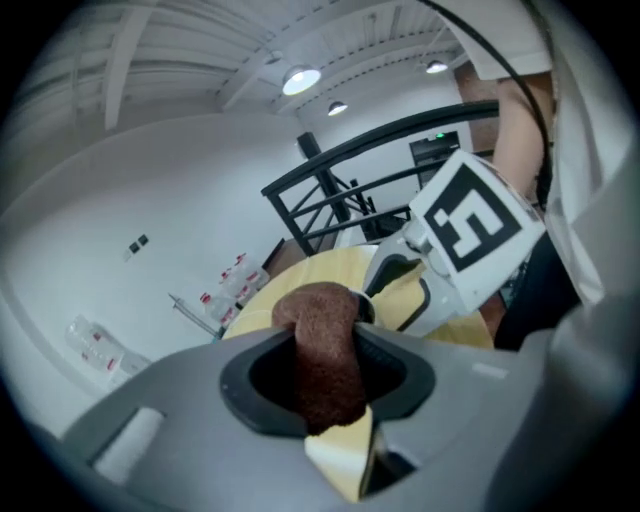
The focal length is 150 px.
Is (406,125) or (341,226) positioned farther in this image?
(341,226)

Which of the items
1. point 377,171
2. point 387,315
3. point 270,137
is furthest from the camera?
point 377,171

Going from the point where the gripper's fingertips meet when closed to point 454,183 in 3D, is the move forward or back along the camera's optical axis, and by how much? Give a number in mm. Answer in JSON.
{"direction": "back", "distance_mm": 38}

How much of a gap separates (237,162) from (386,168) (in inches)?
135.15

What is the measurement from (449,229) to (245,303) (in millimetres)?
1868

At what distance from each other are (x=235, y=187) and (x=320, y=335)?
2.29 m

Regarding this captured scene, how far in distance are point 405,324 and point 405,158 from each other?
172.74 inches

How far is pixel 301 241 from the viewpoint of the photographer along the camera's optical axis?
100.3 cm

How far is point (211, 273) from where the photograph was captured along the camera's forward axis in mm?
1431

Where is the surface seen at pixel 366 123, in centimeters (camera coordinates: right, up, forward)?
(131.8, 371.2, 343.6)

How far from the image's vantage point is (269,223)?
90.00 inches

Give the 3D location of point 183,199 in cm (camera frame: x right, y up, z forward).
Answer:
(-146.0, 57.0, 123.0)

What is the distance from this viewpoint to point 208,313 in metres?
1.24

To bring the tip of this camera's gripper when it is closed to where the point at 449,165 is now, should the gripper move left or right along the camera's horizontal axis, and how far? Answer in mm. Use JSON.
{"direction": "right", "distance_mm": 76}

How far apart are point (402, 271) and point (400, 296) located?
7.8 centimetres

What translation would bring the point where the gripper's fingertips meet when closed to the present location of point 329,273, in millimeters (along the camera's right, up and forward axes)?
(15, 0, 276)

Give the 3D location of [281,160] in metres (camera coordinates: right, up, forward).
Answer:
(-0.799, 1.897, 2.762)

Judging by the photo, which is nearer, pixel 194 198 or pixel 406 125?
pixel 406 125

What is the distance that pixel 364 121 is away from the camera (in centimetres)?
341.4

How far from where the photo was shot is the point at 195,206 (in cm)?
134.7

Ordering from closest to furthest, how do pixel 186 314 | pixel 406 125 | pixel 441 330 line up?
pixel 441 330, pixel 406 125, pixel 186 314

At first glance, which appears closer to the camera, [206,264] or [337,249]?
[337,249]

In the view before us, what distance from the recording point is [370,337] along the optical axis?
0.09 meters

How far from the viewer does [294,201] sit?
8.950ft

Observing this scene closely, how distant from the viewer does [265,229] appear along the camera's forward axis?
219.3 centimetres

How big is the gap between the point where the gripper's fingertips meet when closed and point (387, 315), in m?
0.17

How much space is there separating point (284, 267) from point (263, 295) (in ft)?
4.72
